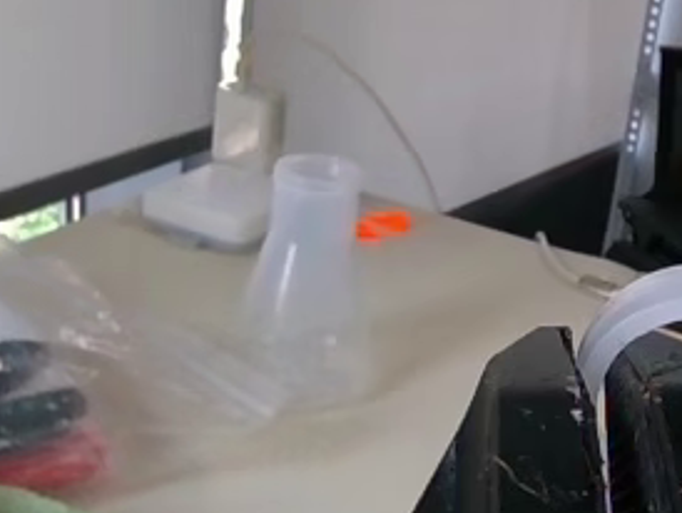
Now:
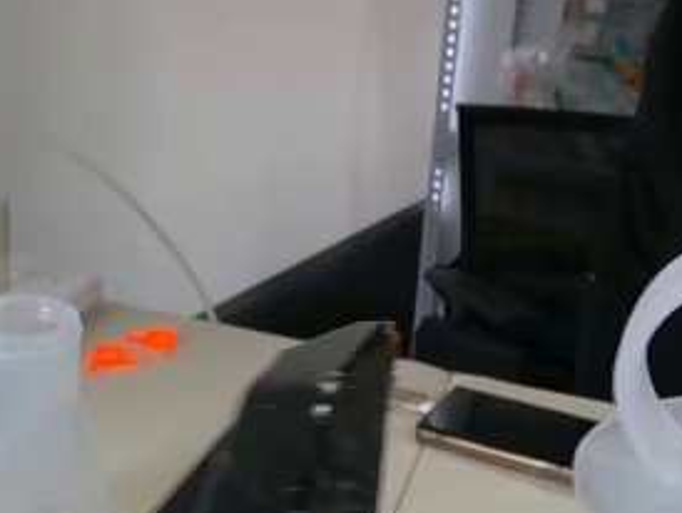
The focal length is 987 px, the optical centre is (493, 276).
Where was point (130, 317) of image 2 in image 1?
[376, 203]
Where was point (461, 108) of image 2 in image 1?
[664, 50]
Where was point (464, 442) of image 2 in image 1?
hidden
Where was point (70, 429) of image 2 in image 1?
[348, 261]
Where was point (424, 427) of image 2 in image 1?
hidden
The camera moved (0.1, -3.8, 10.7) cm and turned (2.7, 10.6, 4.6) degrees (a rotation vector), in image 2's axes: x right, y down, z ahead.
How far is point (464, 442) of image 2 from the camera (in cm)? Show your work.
In image 1: hidden, so can't triangulate
Depth ≈ 62.2 cm
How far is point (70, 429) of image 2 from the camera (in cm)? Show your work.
In image 1: (348, 261)
Lens distortion: small
Without the rotation = (348, 261) rotated by (-2.7, -10.6, -4.6) degrees = (155, 328)
Parallax in y = 328 - 429 = -101 px
Pixels from centre = 328 - 276 = 52 px
Depth = (focal length · move down - pixels from centre · move ahead) / parallax = (987 · (-3.8) - 52 · 10.7) / (-101) = (-3750.6 - 556.4) / (-101) = -4307 / (-101) = 42.6 cm
